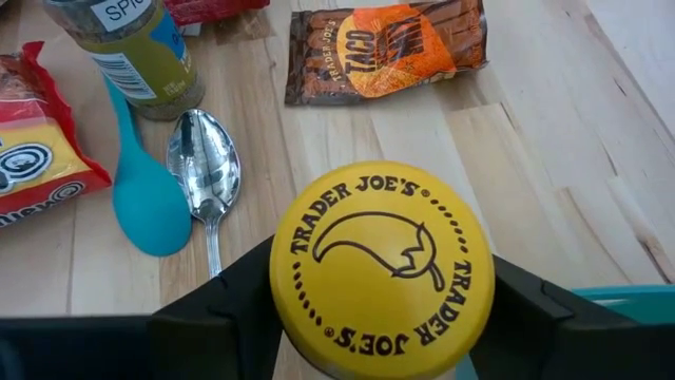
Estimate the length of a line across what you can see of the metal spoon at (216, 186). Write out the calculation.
Real span ≈ 2.9 cm
Endpoints: (186, 198), (239, 178)
Span in the image = √((239 − 186)² + (198 − 178)²) = 57 px
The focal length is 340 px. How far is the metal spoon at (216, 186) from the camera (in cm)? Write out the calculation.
Distance = focal length × real span / span in the image = 340 × 2.9 / 57 = 17.3 cm
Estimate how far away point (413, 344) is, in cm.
6.7
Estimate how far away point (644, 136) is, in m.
0.207
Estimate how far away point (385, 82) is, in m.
0.212
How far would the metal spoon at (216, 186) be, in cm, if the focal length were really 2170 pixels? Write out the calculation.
Distance = focal length × real span / span in the image = 2170 × 2.9 / 57 = 110.4 cm
